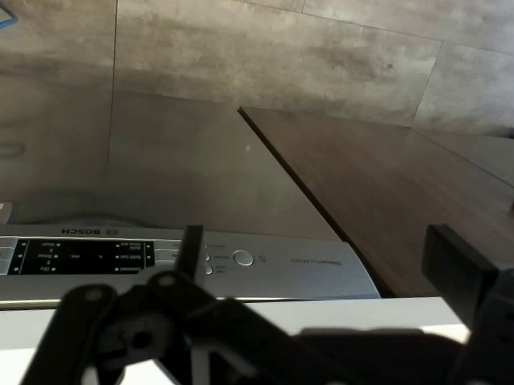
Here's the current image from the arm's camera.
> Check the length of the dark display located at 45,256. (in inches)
4.7 inches.
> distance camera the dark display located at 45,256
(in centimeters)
36.1 centimeters.
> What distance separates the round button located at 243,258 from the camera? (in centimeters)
41.4 centimeters.
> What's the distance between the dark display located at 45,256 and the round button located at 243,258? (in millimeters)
184 millimeters.
